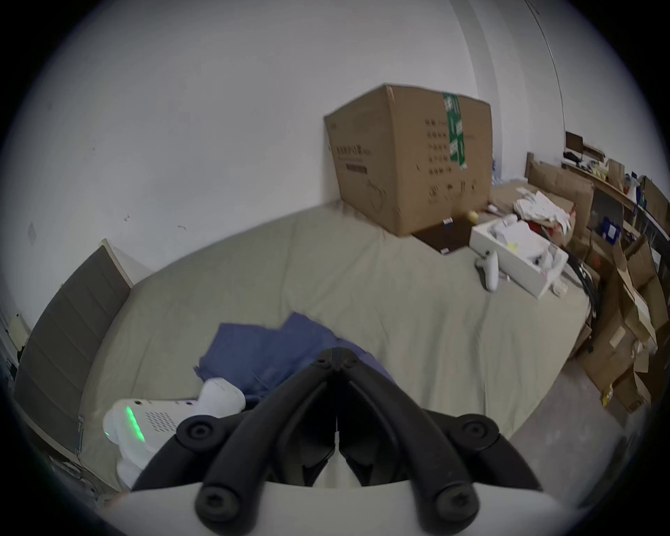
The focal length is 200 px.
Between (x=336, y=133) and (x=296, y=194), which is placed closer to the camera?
(x=336, y=133)

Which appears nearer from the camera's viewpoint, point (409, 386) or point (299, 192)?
point (409, 386)

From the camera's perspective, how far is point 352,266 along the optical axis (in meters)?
0.555

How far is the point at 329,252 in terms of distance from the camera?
0.642 metres

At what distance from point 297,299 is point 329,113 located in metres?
0.974

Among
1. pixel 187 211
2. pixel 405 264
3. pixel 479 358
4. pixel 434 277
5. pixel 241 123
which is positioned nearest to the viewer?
pixel 479 358

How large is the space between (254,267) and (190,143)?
2.499 ft

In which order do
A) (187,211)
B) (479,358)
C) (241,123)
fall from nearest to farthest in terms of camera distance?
1. (479,358)
2. (241,123)
3. (187,211)

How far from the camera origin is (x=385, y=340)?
1.149 feet

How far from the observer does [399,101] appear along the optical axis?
40.1 centimetres

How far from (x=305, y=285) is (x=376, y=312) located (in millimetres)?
208

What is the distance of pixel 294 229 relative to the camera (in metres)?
0.864

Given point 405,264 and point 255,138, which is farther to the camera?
point 255,138

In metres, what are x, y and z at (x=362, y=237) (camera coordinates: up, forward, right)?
(0.110, 0.686, 0.096)

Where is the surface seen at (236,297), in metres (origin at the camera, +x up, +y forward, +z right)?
(-0.086, 0.536, -0.289)

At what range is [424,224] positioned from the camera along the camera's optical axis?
25.50 inches

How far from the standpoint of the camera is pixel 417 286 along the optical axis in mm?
446

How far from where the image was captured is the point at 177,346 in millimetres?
406

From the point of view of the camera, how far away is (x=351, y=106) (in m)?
0.579

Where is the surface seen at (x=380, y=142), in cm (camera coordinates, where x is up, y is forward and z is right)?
(39.3, 53.2, 14.3)

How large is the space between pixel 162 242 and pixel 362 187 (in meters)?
1.134

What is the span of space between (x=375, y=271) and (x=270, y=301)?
28.7 cm

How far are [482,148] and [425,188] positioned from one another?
34.6 cm
